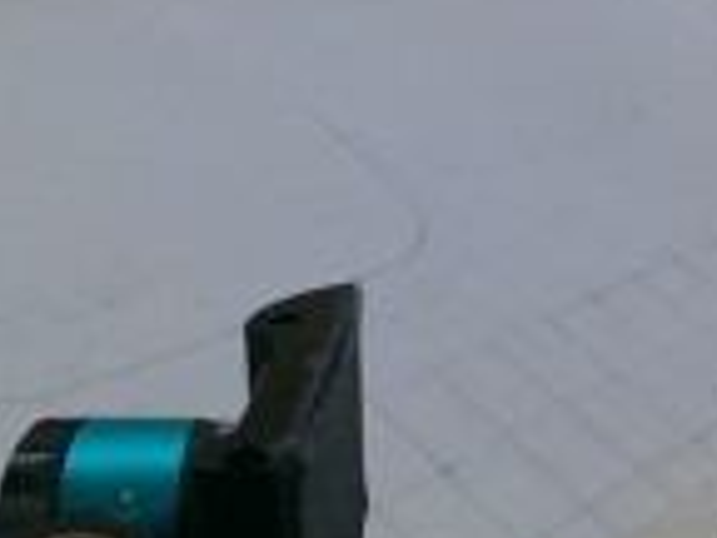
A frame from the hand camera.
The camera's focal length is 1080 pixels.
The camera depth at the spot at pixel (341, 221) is 287mm.
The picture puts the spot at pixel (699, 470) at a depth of 236mm.
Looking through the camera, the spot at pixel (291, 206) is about 288mm away.
